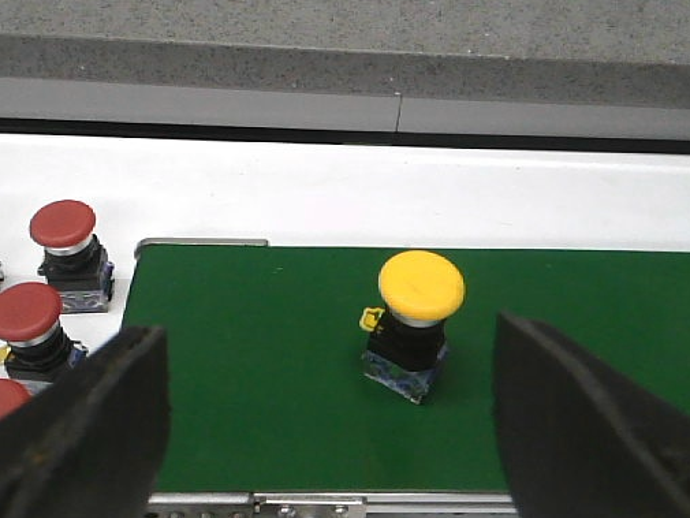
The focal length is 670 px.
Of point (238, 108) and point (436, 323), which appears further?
point (238, 108)

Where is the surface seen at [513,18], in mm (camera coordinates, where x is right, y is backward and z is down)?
(141, -559, -202)

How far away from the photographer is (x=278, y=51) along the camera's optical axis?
0.51m

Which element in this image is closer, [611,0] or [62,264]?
[62,264]

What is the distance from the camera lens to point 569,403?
9.2 centimetres

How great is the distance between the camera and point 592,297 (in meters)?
0.40

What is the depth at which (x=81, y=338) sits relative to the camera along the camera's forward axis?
44.0cm

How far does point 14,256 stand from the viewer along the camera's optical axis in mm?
479

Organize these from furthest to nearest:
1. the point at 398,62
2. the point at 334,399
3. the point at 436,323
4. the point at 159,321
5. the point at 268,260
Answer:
the point at 398,62 > the point at 268,260 > the point at 159,321 > the point at 334,399 > the point at 436,323

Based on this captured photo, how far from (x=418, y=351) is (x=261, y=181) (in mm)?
267

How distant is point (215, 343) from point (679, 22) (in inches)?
18.81

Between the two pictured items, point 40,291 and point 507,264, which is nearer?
point 40,291

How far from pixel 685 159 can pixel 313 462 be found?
447 millimetres

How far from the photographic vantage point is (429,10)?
1.830ft

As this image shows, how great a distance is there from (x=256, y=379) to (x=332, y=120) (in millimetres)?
288

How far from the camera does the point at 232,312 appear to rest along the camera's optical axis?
1.233ft

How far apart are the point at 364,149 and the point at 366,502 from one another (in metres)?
0.33

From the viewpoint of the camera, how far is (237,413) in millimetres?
336

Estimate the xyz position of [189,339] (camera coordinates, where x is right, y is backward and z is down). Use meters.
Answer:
(-0.083, -0.363, 0.043)

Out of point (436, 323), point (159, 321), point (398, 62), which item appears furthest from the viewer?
point (398, 62)

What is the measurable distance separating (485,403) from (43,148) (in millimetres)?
419

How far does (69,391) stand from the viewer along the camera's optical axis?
9.0 cm

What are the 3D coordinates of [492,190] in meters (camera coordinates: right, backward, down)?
(0.121, -0.554, -0.056)
